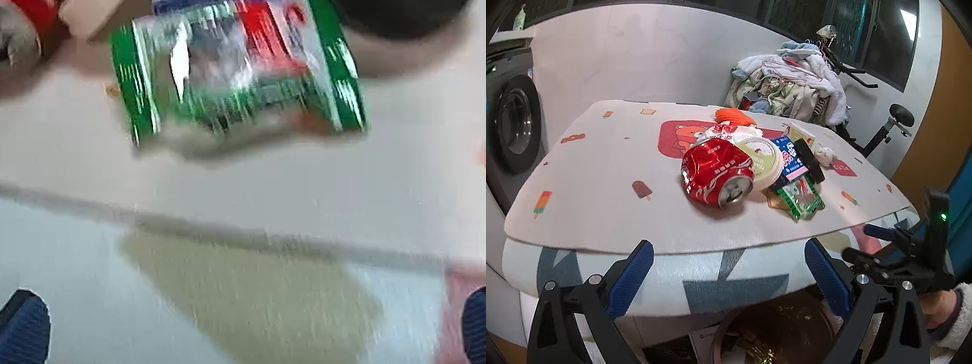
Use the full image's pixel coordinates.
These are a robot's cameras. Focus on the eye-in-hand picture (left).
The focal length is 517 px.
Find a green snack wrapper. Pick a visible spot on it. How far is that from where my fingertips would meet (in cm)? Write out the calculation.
Where the fingertips would meet: at (261, 294), depth ~ 12.9 cm
Green snack wrapper: at (241, 73), depth ~ 18.8 cm
Ahead = object depth - fingertip depth = 18.8 - 12.9 = 5.9 cm
Right of the fingertips ~ -0.7 cm
Down from the fingertips ~ -6.6 cm
Distance = sqrt(ahead**2 + right**2 + down**2) = sqrt(5.9**2 + (-0.7)**2 + (-6.6)**2) = 8.9 cm
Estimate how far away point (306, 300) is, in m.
0.143
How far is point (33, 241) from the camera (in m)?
0.170
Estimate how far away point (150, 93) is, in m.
0.188
